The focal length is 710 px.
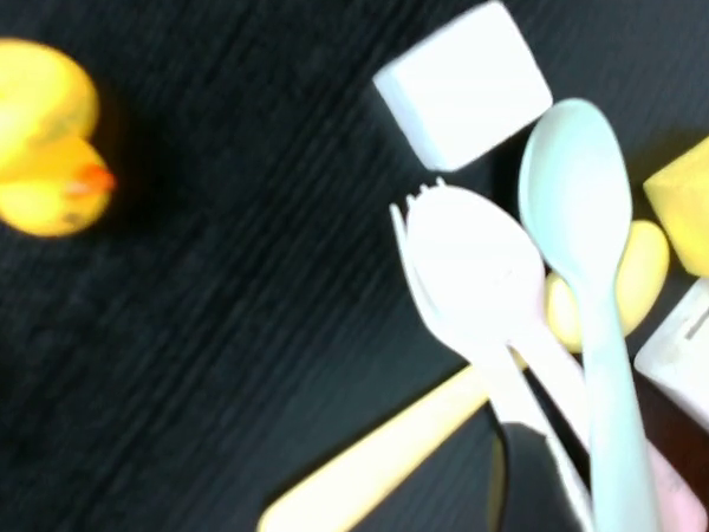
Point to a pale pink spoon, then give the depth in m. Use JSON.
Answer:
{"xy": [477, 257], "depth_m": 0.215}

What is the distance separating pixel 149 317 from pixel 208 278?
0.84 inches

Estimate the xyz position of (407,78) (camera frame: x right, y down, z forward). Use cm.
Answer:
(1.5, -5.4, 20.7)

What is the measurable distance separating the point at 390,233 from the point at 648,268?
8.5cm

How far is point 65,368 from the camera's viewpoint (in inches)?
8.57

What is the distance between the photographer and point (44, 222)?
0.630ft

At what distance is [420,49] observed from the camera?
20.8 centimetres

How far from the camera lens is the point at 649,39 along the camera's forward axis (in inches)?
9.17

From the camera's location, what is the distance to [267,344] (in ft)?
0.743

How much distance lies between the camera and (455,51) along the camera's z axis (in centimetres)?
20.7

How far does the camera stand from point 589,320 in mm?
223

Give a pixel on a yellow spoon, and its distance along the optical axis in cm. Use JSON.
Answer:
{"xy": [371, 458], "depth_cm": 23.1}

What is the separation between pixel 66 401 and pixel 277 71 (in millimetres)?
118

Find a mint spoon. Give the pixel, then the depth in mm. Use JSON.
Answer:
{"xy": [578, 220], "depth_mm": 229}

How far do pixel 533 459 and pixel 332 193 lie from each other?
0.137 metres

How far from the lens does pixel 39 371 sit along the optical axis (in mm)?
217

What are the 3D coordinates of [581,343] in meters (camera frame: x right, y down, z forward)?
(0.072, 0.025, 0.227)

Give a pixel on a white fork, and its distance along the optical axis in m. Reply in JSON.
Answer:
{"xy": [409, 251], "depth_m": 0.215}
